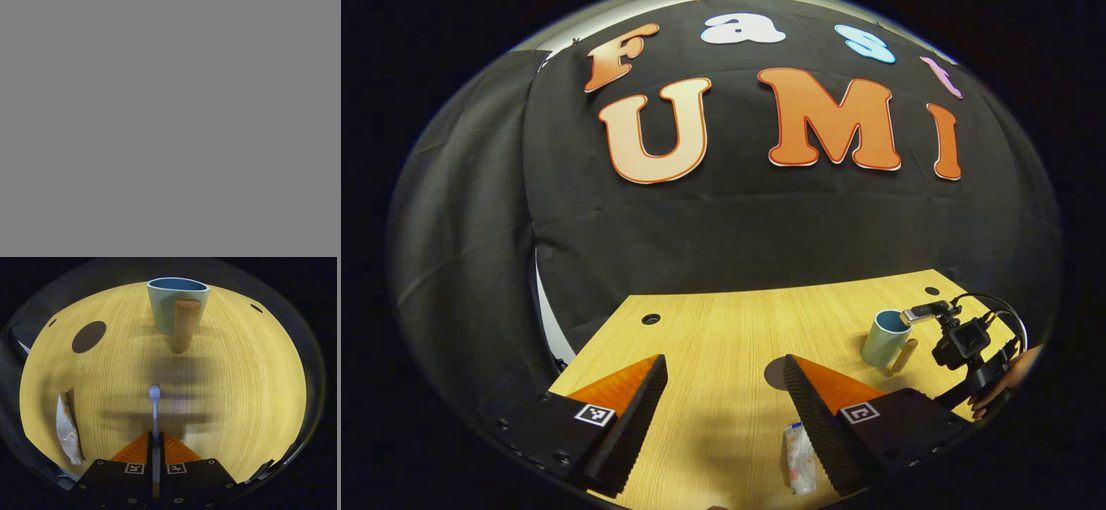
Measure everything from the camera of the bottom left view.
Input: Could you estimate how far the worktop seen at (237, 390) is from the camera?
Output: ~15 cm.
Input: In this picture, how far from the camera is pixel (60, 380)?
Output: ~15 cm.
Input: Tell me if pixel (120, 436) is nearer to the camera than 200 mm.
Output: Yes.
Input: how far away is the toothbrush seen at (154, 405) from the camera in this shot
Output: ~14 cm.
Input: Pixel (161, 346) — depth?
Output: ~16 cm.
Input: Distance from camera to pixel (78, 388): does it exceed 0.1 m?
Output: Yes.
